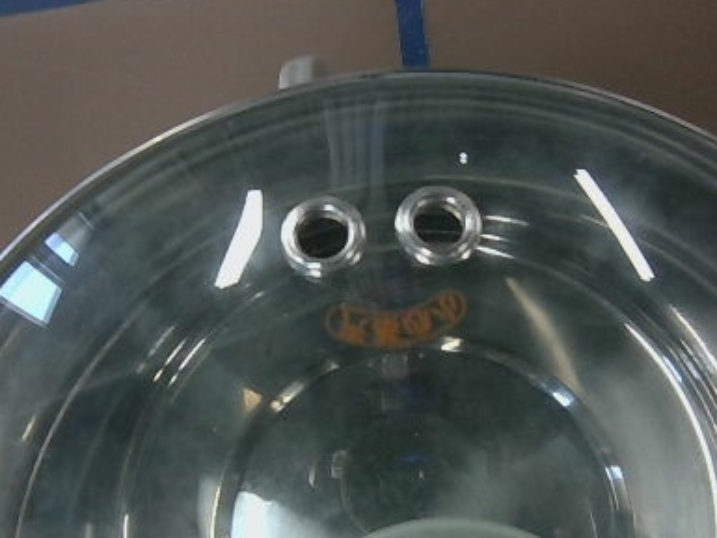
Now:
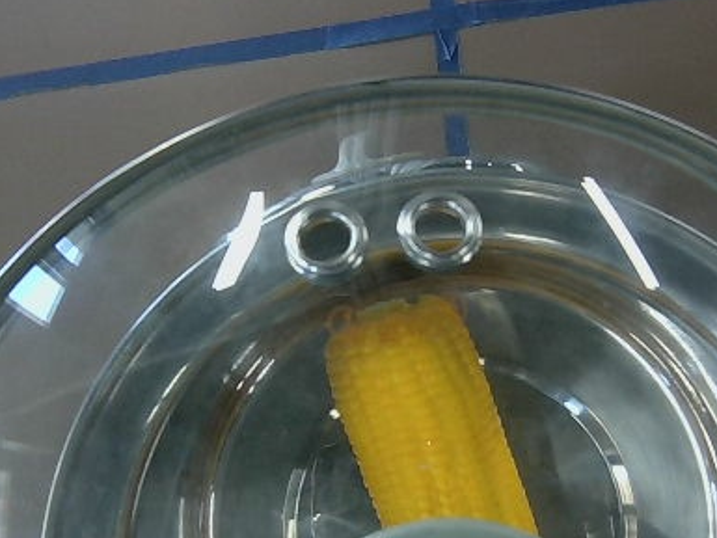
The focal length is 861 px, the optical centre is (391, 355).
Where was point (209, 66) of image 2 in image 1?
out of view
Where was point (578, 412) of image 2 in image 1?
[569, 399]
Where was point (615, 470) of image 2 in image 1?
[613, 468]
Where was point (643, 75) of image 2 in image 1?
[632, 9]
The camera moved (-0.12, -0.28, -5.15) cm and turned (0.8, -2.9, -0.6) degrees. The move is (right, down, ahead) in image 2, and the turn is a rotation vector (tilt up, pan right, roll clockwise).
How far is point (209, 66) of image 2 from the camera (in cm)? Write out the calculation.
Match in image 1: out of view, so can't triangulate
Depth ≈ 37.2 cm
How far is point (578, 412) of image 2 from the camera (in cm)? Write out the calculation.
Match in image 1: (569, 399)
Lens distortion: small
Without the rotation = (569, 399) rotated by (-0.8, 2.9, 0.6) degrees = (615, 414)
Disparity in x = 615 − 578 = 37 px
Pixels from centre = 615 − 391 = 224 px
Depth = (focal length × move right − pixels from centre × move ahead) / disparity = (861 × (-0.12) − 224 × (-5.15)) / 37 = (-103.32 − (-1153.6)) / 37 = 1050.28 / 37 = 28.4 cm
